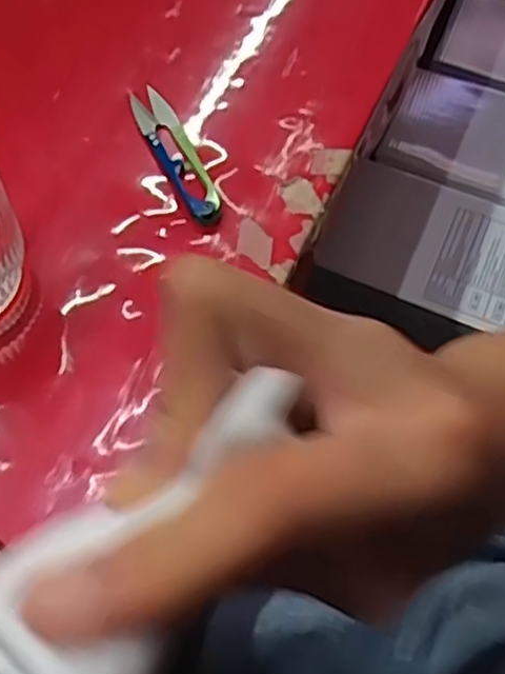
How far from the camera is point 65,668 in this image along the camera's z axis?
13.0 cm

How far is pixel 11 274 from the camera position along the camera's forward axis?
13.66 inches

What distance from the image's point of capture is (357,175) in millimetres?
639

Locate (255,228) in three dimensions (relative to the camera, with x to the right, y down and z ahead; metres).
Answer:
(0.001, -0.057, 0.380)

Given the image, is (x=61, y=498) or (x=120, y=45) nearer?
(x=61, y=498)

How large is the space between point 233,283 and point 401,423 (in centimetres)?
4.8

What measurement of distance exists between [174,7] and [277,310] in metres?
0.345

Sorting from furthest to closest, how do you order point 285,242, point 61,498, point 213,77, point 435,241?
point 435,241
point 213,77
point 285,242
point 61,498

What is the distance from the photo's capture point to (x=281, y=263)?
0.372m

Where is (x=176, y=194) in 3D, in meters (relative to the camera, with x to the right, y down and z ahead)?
(-0.041, -0.076, 0.384)

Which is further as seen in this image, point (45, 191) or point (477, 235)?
point (477, 235)

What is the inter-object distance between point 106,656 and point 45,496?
0.630 ft

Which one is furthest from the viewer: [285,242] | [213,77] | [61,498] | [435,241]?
[435,241]

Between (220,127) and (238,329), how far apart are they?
27.6 cm

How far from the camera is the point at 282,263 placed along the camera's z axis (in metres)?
0.372

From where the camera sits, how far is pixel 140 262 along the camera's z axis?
0.370m

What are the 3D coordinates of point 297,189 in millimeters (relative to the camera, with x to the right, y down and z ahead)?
(24, -80, 393)

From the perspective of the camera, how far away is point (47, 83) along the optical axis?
1.366 ft

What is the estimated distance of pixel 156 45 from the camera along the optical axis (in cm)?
42.6

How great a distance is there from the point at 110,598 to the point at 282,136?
326 mm

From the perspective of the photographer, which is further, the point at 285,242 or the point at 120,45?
the point at 120,45

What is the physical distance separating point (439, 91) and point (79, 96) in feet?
1.291

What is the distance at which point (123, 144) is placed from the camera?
0.394 m
